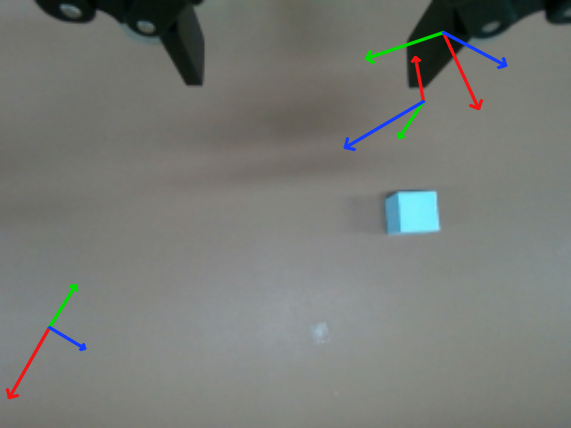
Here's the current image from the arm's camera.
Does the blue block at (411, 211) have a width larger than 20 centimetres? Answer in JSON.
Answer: {"answer": false}
